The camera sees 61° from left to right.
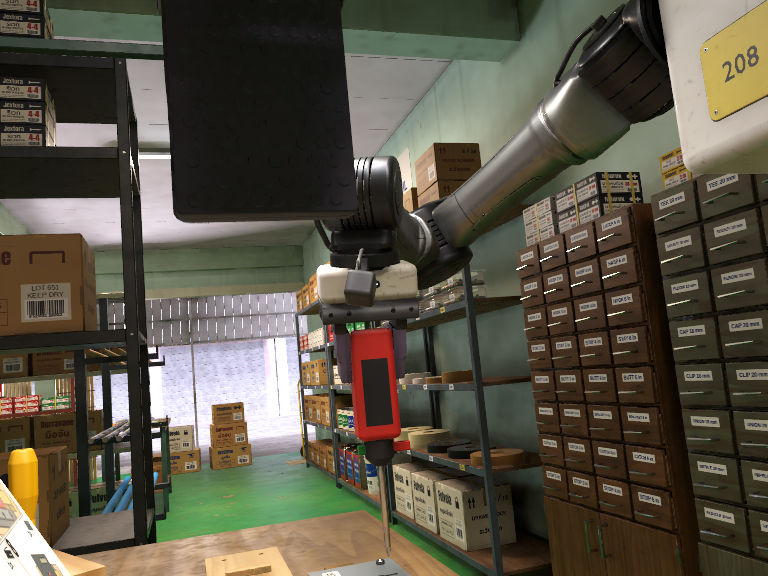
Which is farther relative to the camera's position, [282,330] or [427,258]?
[282,330]

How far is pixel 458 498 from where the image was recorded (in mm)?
3547

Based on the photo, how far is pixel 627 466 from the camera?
2292 mm

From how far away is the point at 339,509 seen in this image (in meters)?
5.344

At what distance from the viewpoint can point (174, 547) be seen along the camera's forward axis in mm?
1035

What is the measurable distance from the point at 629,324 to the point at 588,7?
151.3 cm

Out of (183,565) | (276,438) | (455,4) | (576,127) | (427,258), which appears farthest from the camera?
(276,438)

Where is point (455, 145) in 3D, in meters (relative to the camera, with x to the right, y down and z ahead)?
(0.404, -0.805, 3.663)

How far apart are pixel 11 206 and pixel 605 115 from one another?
726.1 cm

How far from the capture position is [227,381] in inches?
828.15

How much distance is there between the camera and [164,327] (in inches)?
465.62

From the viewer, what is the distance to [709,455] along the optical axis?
192.6 cm

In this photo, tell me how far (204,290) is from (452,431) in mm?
5867

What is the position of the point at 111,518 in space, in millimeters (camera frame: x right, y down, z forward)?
(-913, 772, 2171)

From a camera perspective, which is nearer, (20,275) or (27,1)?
(20,275)

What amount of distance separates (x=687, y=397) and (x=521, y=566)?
5.154 ft

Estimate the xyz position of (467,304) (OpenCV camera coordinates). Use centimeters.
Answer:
(41.8, 8.3, 324.1)

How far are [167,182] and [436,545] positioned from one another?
4.307 metres

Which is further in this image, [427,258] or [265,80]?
[427,258]

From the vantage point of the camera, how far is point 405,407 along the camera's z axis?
5.678 meters

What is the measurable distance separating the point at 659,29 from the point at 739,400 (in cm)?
150.8

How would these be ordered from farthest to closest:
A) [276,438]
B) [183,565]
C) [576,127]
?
1. [276,438]
2. [183,565]
3. [576,127]

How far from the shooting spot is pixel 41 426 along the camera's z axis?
4845 millimetres
